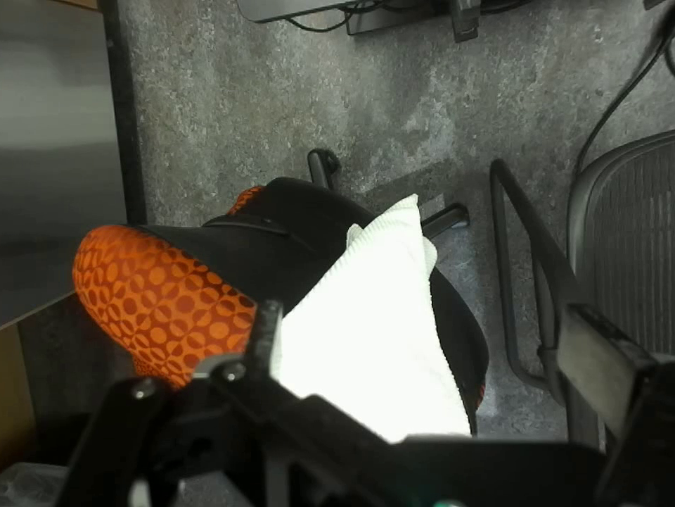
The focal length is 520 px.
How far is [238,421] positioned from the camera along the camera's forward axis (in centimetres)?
10.3

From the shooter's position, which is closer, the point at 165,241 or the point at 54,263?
the point at 165,241

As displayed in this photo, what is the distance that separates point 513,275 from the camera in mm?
1254

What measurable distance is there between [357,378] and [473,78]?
953mm

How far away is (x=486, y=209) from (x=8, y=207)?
1.01 meters

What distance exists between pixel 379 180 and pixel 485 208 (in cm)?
25.8

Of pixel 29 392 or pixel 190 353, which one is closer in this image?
pixel 190 353

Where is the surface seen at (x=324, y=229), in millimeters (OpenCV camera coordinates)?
(-18, -32, 703)

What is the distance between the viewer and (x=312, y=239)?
67.1 cm

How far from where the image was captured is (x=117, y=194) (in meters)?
1.28

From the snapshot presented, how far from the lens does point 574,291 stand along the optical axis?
2.005ft

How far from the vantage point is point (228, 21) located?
1.21 metres

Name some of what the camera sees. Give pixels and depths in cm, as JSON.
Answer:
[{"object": "towel", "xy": [374, 338], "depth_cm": 39.7}]

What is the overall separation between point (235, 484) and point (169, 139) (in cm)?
133.8

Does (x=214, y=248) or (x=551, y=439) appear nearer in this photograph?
(x=214, y=248)

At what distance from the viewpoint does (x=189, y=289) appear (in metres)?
0.36

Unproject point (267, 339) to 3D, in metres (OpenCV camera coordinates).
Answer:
(-0.018, 0.022, 0.132)

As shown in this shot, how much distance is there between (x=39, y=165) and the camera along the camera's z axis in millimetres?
1036
